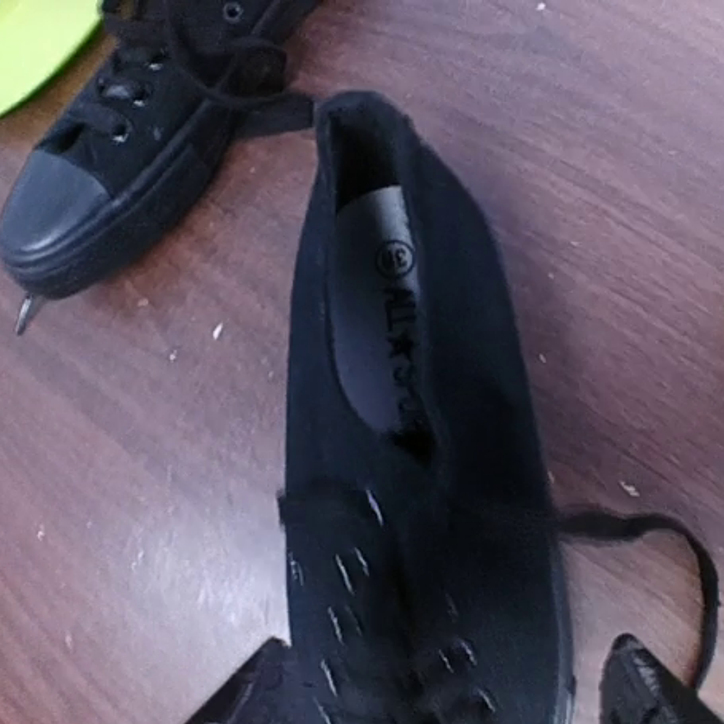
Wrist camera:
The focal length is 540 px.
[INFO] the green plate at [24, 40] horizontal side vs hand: left
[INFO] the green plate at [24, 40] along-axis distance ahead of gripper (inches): 8.9
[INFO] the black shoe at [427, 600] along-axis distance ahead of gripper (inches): 1.1
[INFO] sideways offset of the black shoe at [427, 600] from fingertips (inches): 0.2 left
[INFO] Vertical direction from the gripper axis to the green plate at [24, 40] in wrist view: up
